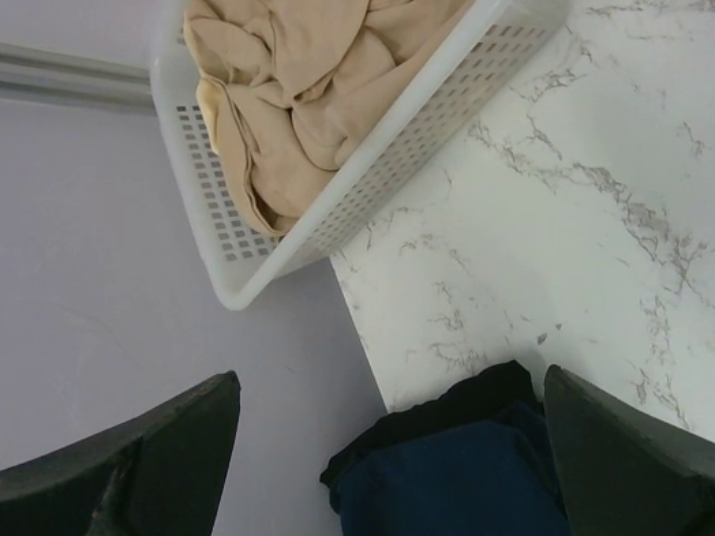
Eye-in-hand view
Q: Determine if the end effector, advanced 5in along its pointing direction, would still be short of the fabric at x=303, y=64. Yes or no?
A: yes
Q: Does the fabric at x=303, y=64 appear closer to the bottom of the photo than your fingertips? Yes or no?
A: No.
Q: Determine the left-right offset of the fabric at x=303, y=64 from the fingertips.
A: About 6.0cm to the left, I think.
